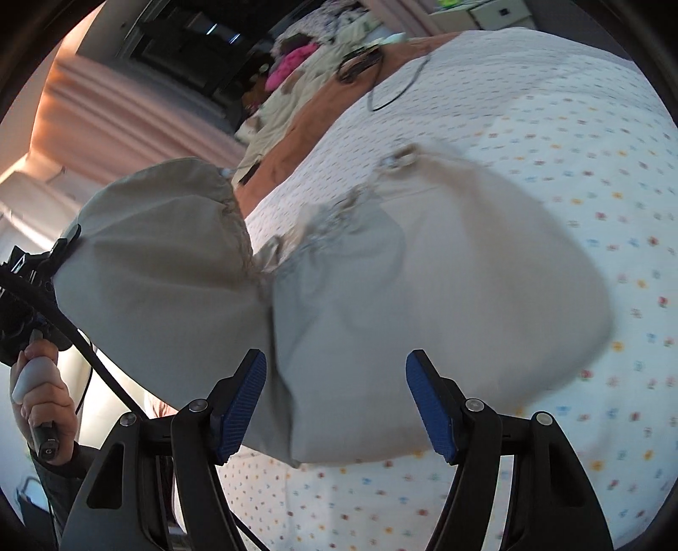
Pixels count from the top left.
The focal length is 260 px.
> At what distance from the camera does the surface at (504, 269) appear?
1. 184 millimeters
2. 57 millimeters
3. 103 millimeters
1
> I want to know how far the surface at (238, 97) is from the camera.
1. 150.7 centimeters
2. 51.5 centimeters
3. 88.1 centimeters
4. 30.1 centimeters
1
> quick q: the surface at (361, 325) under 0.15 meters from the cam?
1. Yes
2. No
2
